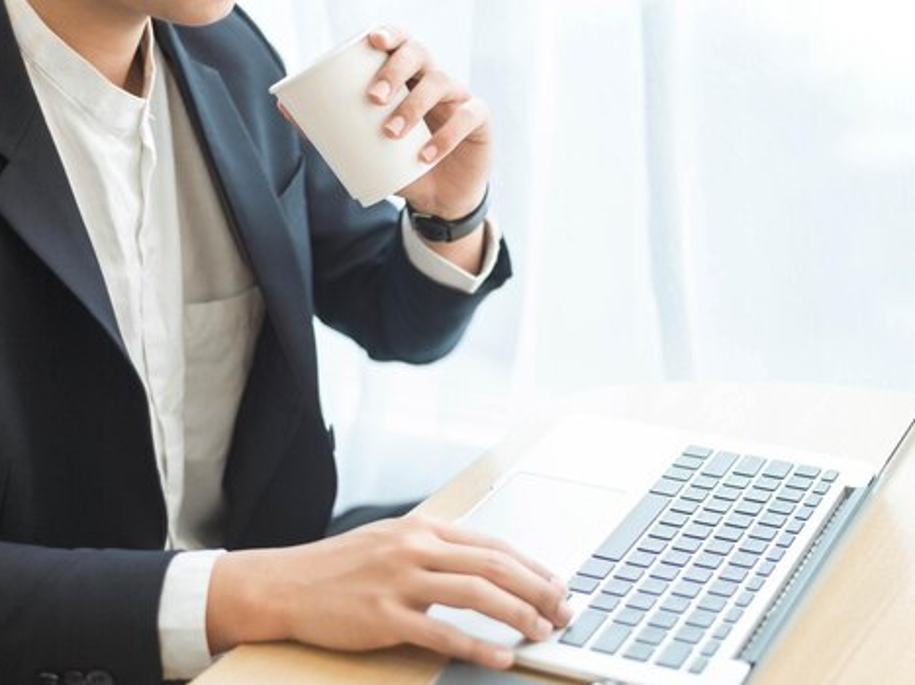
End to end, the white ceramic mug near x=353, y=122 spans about 0.3 ft.
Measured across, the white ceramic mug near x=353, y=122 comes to 0.2 ft.
